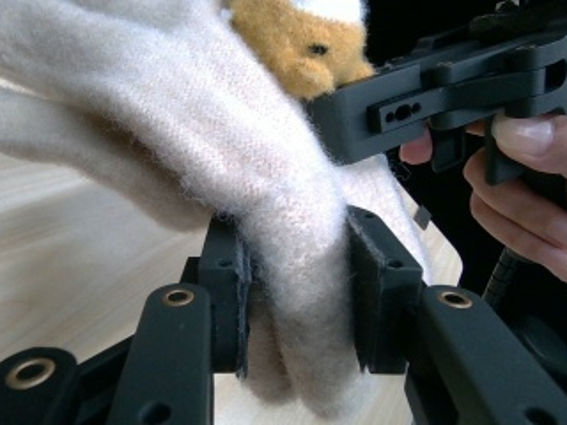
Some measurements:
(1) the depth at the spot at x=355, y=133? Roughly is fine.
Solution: ~0.12 m
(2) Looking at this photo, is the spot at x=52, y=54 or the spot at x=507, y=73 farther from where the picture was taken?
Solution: the spot at x=507, y=73
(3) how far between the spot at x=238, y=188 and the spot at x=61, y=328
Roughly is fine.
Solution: ~0.17 m
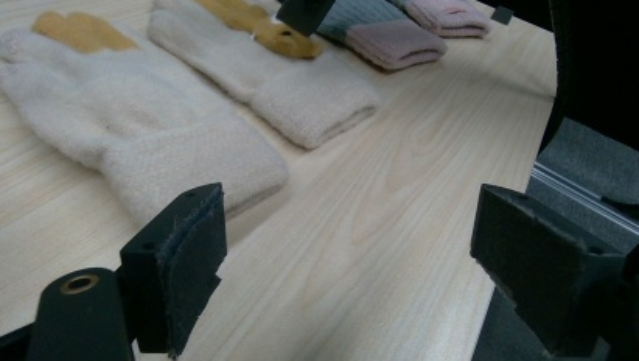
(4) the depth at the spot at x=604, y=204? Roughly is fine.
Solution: ~1.17 m
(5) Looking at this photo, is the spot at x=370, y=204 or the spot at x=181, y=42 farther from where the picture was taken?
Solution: the spot at x=181, y=42
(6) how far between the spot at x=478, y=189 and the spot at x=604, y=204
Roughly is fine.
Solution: ~1.33 m
